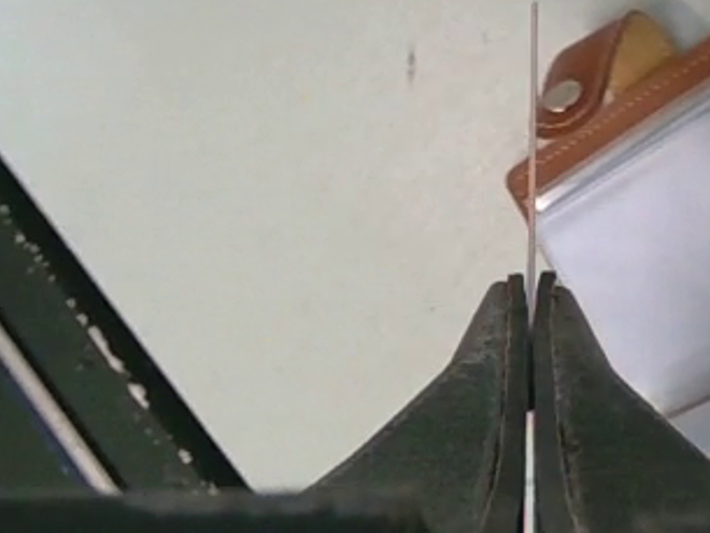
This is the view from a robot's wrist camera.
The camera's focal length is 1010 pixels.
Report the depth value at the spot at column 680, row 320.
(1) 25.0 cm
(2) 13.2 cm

(1) 25.0 cm

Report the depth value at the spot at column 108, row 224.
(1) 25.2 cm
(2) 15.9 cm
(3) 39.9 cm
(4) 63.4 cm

(3) 39.9 cm

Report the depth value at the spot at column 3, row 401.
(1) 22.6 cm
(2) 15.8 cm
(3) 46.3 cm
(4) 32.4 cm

(3) 46.3 cm

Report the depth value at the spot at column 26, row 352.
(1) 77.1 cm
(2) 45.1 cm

(2) 45.1 cm

